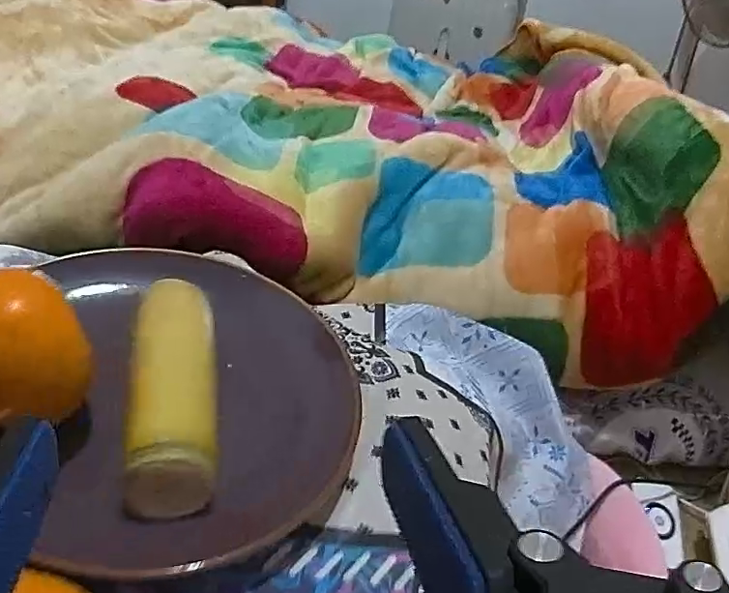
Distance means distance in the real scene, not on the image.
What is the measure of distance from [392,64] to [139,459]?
2.916 feet

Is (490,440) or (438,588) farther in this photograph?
(490,440)

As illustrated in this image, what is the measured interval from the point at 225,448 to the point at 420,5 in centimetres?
157.7

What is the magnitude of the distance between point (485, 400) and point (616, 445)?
0.703 feet

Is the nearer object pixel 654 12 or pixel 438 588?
pixel 438 588

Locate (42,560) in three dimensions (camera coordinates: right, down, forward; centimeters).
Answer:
(-9.9, 8.8, 15.9)

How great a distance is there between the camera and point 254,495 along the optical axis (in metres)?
0.213

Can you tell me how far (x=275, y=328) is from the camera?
0.295 m

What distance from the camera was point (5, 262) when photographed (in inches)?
12.02

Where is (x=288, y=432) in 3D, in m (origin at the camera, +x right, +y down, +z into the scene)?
(-0.031, 0.057, 0.246)

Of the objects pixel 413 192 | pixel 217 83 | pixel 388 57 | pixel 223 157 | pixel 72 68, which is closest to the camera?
pixel 223 157

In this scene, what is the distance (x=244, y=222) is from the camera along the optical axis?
44.7cm

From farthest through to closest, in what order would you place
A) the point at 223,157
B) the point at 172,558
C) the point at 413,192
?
the point at 413,192
the point at 223,157
the point at 172,558

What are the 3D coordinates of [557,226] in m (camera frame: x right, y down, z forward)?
(0.182, -0.062, 0.535)

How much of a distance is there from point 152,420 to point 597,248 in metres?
0.446

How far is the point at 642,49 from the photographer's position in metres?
1.822

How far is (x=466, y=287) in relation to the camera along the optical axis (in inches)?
19.45

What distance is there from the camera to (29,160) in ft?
1.586

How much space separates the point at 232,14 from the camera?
2.932ft

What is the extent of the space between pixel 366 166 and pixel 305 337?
0.288 m

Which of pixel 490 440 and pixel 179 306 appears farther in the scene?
pixel 490 440

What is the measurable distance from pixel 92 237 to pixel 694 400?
577 mm

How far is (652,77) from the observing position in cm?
87.8
